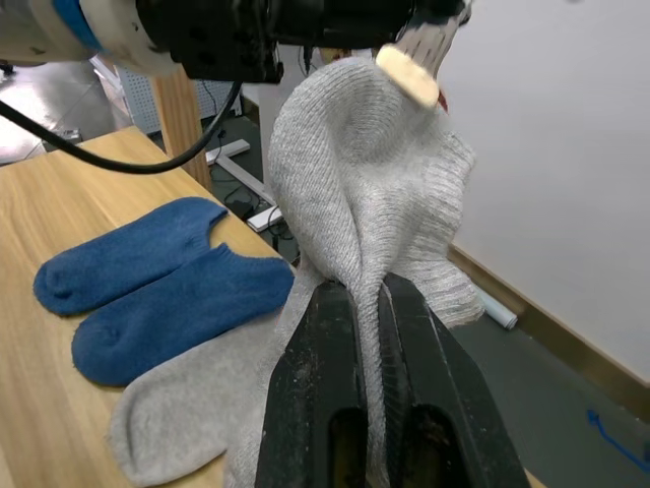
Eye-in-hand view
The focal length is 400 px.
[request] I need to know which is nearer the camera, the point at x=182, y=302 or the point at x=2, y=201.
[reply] The point at x=182, y=302
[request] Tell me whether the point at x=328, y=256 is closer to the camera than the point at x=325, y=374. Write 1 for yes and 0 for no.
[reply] 0
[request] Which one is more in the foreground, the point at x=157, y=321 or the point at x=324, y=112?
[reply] The point at x=324, y=112
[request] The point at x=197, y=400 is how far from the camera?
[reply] 30.0cm
